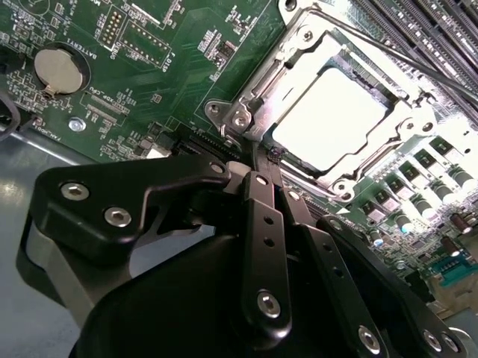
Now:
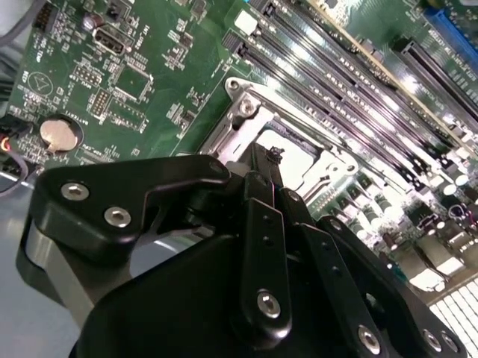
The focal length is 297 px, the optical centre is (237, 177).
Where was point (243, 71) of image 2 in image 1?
out of view
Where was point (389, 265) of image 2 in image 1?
[455, 253]
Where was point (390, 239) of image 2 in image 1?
[461, 220]
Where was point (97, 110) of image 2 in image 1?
[108, 38]
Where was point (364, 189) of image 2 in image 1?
[442, 154]
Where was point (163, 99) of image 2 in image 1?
[195, 24]
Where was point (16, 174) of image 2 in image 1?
[5, 123]
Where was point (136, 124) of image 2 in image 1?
[158, 60]
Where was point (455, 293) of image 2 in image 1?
out of view
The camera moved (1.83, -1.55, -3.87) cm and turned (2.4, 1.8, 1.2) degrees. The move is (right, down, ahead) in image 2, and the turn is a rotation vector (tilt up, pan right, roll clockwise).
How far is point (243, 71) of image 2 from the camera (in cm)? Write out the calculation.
Same point in image 1: out of view, so can't triangulate
Depth ~ 15.7 cm
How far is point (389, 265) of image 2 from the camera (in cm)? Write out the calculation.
Same point in image 1: (455, 253)
Lens distortion: small
Corrected for the turn = (455, 253) rotated by (-2.4, -1.8, -1.2) degrees = (445, 260)
Shift in x = 445 - 389 = 56 px
Pixels from centre = 445 - 237 = 208 px
Depth = (focal length * move right - pixels from centre * move ahead) / shift = (297 * 1.83 - 208 * (-3.87)) / 56 = (543.51 - (-804.96)) / 56 = 1348.47 / 56 = 24.1 cm
